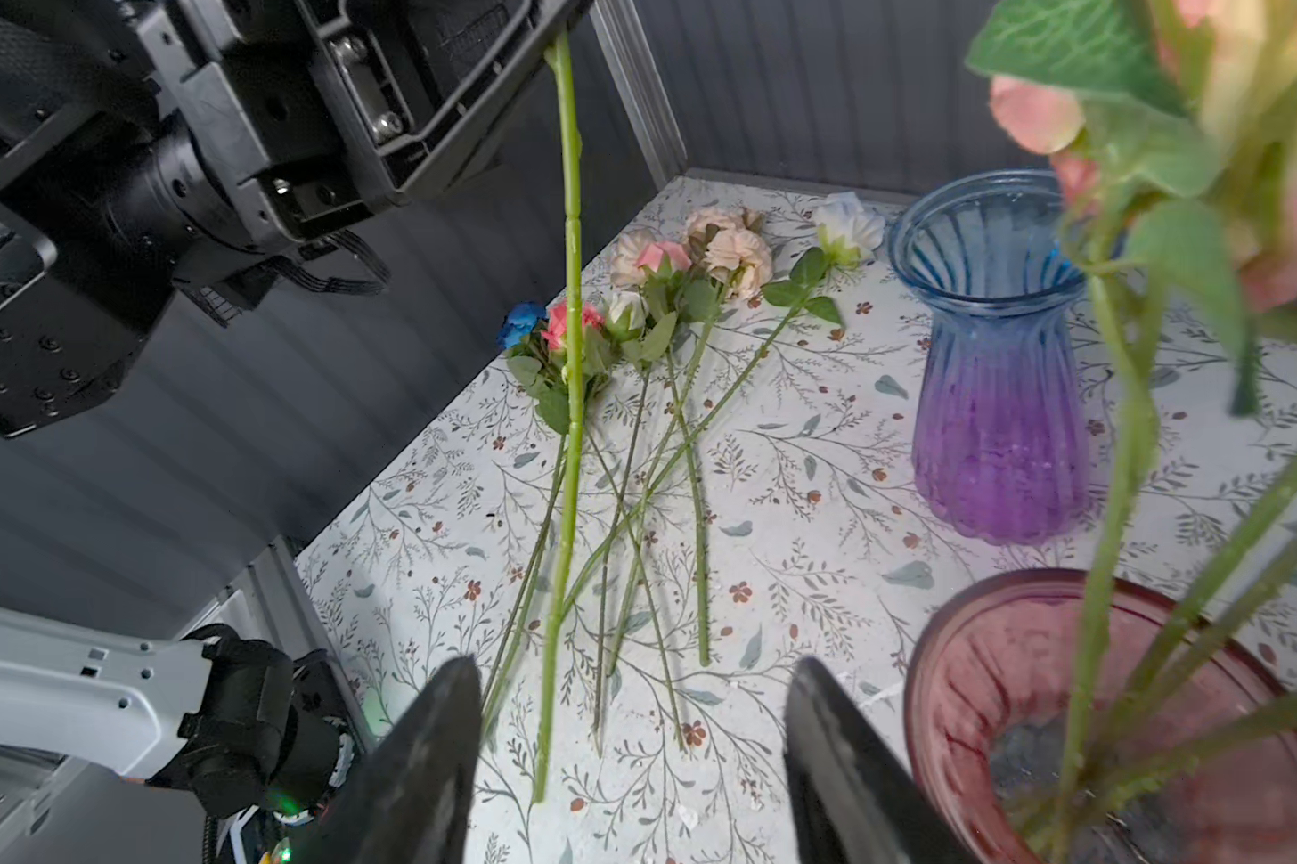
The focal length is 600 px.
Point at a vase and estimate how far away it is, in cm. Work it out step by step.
Position in the image: (999, 431)
Edges: (975, 176), (1018, 542)
Size in pixels = sqrt((1018 - 975)^2 + (542 - 176)^2) = 369 px
Physical size ≈ 22.5 cm
Distance = focal length * physical size / size in pixels = 600 * 22.5 / 369 = 36.6 cm
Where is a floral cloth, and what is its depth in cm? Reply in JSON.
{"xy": [838, 565], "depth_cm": 44.5}
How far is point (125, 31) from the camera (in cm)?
20.6
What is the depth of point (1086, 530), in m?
0.40
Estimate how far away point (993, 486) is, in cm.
36.7
